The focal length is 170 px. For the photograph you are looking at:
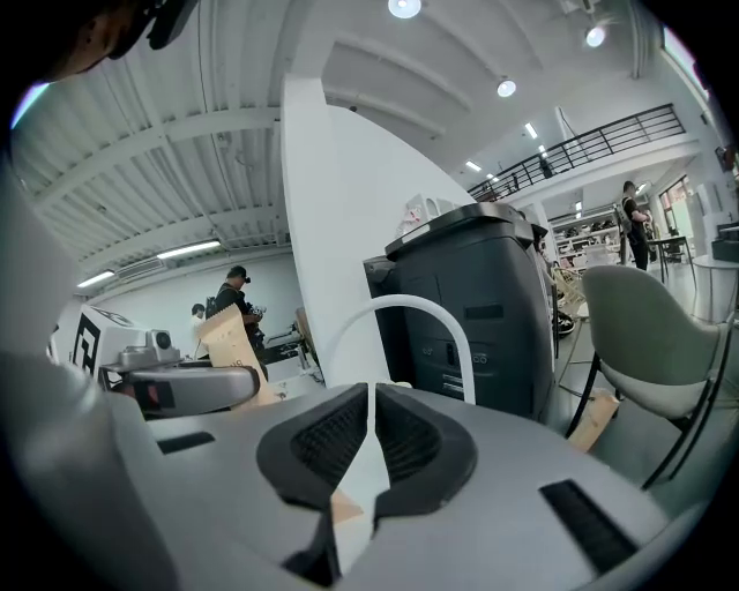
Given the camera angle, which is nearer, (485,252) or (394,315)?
(485,252)

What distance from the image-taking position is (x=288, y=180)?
559 millimetres

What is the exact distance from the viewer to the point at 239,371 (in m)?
0.101

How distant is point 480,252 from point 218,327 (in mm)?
586

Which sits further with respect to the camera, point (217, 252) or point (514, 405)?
point (217, 252)

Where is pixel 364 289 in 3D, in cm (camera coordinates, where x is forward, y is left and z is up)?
(67.8, 3.4, 3.0)

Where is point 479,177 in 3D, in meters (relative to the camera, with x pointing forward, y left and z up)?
(4.540, -3.511, 3.944)

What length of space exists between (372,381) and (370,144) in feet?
8.720

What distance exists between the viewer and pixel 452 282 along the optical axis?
21.63 inches

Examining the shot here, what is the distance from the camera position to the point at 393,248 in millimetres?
670

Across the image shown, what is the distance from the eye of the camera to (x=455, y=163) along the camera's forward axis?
455.6 cm

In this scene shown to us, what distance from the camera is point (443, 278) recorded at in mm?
572

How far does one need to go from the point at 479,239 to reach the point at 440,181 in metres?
2.734

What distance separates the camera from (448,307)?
57.6cm

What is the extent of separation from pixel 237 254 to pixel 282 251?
0.978 m

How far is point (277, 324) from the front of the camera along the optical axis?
325.6cm

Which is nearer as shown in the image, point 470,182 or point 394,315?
point 394,315

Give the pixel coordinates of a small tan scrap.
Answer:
(348, 505)
